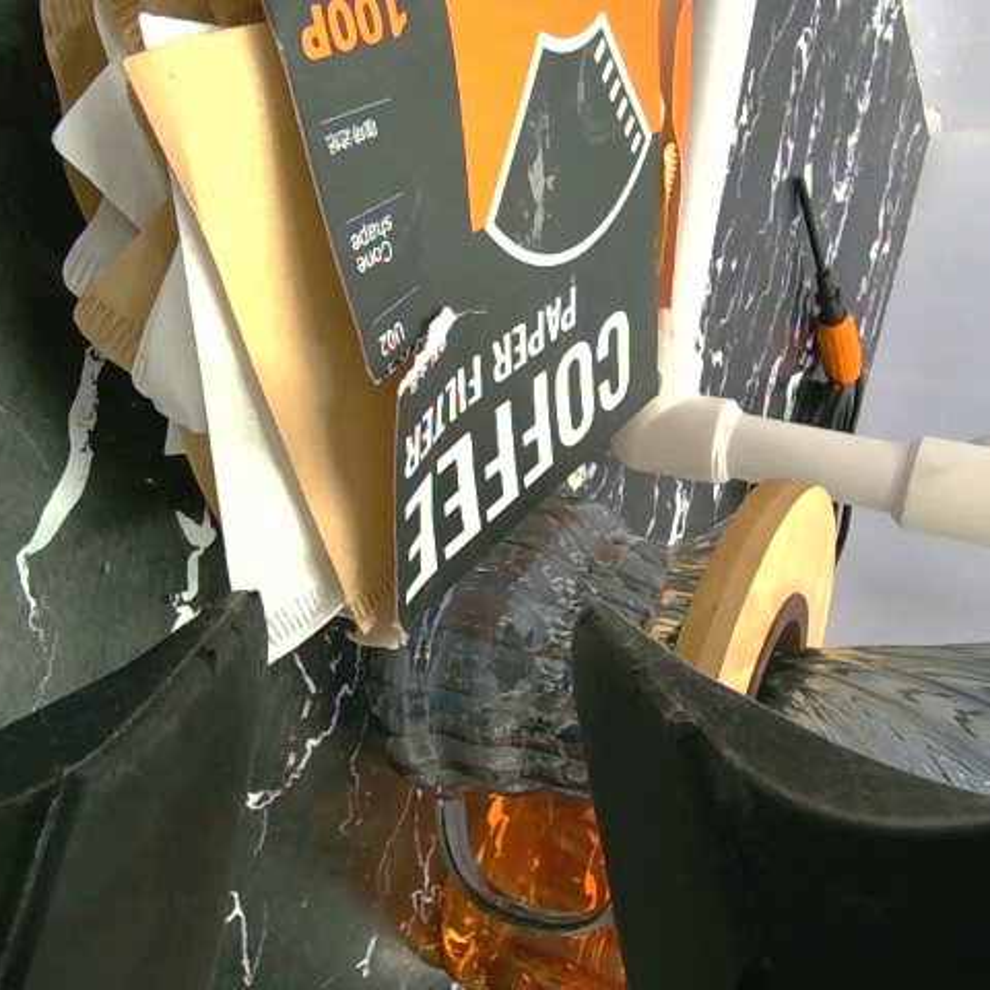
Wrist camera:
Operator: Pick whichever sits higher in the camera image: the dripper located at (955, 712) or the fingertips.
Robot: the fingertips
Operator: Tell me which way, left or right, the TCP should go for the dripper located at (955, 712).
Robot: right
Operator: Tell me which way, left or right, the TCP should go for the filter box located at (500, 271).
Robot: right
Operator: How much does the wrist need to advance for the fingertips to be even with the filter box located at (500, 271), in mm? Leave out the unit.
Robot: 75
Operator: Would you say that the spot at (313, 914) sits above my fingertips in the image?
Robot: no
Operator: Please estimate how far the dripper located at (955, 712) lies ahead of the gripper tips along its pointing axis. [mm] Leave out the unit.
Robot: 9
